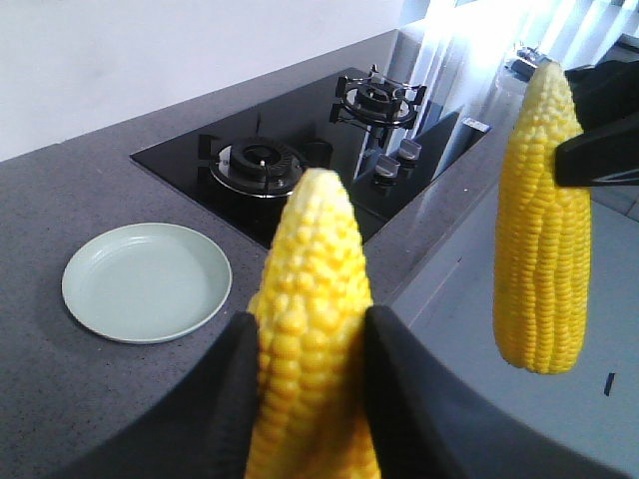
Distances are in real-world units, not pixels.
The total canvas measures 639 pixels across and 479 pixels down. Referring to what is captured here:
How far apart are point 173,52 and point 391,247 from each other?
543mm

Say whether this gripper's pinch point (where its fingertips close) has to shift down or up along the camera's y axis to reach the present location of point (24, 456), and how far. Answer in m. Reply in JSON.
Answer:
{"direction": "down", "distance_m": 0.185}

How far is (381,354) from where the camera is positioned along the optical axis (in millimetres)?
96

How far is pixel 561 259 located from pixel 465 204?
2.144 ft

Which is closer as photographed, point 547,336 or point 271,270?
point 271,270

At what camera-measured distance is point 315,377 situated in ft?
0.351

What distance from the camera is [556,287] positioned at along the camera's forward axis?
0.897 feet

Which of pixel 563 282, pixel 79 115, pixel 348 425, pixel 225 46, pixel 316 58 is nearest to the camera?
pixel 348 425

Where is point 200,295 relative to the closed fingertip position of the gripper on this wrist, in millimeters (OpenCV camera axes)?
(-138, 67, 492)

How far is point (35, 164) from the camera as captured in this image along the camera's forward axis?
74.0 cm

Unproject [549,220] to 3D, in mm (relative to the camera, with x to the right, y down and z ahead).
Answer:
(126, 1, 262)

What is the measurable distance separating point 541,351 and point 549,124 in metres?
0.130

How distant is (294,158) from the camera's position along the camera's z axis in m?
0.851

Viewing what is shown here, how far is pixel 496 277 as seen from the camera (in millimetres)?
296

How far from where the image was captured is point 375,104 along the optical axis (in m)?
1.090

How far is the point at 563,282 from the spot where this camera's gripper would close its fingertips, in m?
0.204

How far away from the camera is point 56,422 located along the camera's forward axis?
0.471 meters

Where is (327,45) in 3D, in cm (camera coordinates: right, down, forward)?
(4.7, -47.3, 134.2)

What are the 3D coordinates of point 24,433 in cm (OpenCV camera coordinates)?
(-26.6, 20.1, 45.7)

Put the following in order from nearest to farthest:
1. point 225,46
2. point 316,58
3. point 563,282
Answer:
point 563,282
point 225,46
point 316,58

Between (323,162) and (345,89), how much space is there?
293mm

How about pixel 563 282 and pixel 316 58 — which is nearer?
pixel 563 282

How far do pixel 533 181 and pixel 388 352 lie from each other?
0.658 ft

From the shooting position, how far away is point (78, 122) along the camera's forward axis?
32.23 inches

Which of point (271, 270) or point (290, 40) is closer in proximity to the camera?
point (271, 270)

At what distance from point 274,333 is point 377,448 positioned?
0.106ft

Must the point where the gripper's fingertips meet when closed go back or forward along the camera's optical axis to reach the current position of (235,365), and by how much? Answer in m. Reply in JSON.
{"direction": "back", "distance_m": 0.031}
